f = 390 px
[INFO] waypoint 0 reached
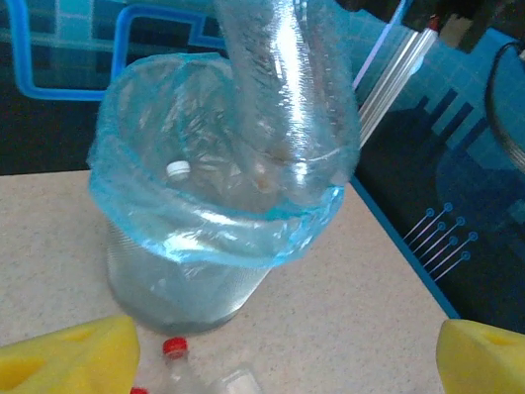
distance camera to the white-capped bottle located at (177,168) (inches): 21.2
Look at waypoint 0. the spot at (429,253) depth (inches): 31.3
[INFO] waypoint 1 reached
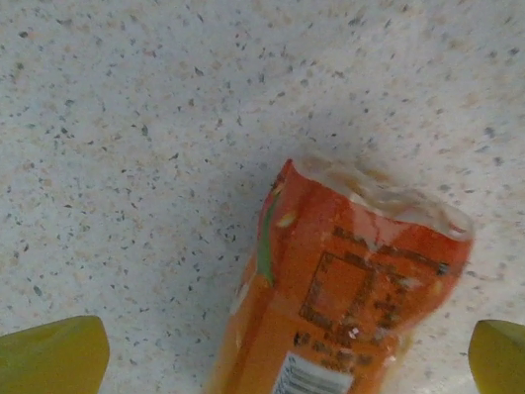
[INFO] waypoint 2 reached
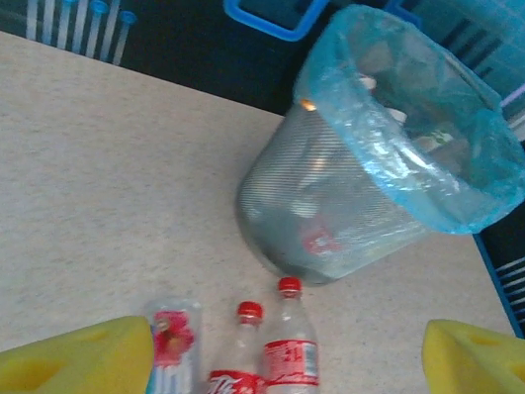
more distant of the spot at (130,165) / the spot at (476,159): spot at (130,165)
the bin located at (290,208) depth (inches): 17.6
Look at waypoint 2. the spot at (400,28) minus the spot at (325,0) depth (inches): -3.1
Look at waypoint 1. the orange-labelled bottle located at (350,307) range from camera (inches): 3.8
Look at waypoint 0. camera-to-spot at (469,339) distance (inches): 3.0
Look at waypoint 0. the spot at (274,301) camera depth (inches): 24.4
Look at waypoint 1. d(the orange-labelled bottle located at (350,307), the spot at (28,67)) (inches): 6.5
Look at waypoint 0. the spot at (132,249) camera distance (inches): 16.5
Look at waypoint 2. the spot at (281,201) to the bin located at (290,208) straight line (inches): 0.7
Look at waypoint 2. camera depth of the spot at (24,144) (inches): 18.1
